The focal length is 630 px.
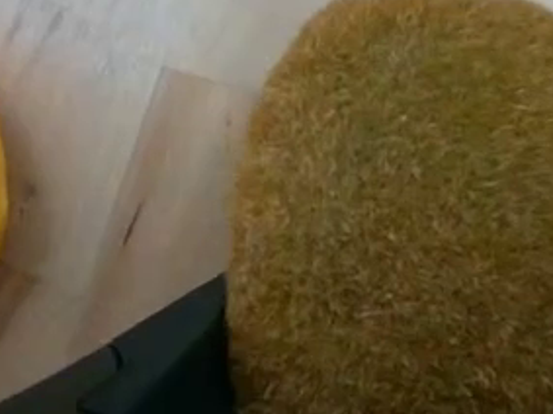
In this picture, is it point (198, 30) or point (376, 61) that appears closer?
point (376, 61)

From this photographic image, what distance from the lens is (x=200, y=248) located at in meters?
0.129

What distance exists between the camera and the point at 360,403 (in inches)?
2.95

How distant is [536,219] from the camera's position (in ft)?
0.238

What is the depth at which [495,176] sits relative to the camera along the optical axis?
7.4 cm

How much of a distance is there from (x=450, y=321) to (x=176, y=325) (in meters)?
0.034

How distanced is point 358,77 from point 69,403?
49mm

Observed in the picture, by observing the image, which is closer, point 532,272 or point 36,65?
point 532,272

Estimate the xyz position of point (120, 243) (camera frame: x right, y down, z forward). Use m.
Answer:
(-0.031, 0.007, 0.133)

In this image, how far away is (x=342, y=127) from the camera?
79mm

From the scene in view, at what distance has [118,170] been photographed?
13.5 centimetres

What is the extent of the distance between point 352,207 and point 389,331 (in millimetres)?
15

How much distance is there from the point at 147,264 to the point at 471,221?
76 millimetres

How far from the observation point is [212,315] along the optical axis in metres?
0.086

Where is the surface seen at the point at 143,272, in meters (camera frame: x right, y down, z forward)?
(-0.026, 0.013, 0.131)

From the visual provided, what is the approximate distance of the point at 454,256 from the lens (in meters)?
0.074

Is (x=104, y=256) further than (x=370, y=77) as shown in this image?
Yes
